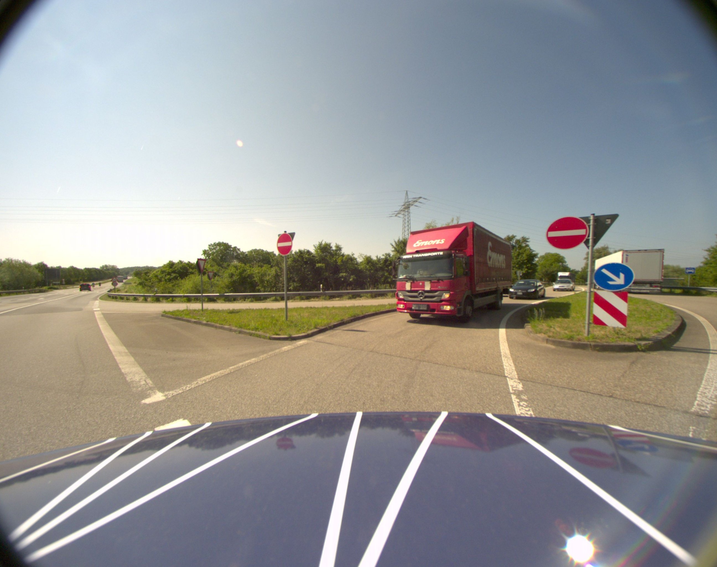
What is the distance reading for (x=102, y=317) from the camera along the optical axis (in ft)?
42.0

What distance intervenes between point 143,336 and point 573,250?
12264mm

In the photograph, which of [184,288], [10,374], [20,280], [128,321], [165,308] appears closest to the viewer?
[10,374]

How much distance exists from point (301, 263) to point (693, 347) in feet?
82.5

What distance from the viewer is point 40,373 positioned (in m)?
4.82

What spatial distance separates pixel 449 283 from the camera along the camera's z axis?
822 cm

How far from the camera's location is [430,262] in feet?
28.7

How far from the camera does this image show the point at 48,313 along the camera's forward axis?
15.2 metres

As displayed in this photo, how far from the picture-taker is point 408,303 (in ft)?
30.1

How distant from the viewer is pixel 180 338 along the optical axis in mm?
7733

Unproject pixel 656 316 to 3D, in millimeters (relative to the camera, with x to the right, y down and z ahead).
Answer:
(10633, 1089, 9044)

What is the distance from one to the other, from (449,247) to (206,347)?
7951mm

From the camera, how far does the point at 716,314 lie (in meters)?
10.6

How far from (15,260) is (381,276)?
78.5 m

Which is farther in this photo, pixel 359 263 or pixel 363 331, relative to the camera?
pixel 359 263

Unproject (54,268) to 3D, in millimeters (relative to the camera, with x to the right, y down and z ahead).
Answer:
(-96239, -5674, 79421)

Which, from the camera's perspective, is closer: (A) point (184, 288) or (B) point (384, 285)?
(B) point (384, 285)

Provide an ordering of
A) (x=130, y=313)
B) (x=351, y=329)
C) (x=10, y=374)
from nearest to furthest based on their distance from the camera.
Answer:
(x=10, y=374)
(x=351, y=329)
(x=130, y=313)

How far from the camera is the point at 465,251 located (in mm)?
9089

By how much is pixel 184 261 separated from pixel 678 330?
6138 cm

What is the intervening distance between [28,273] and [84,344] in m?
80.6

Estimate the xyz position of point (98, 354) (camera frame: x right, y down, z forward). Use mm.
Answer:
(-6320, 1642, 6090)

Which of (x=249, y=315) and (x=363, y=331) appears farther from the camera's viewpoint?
(x=249, y=315)
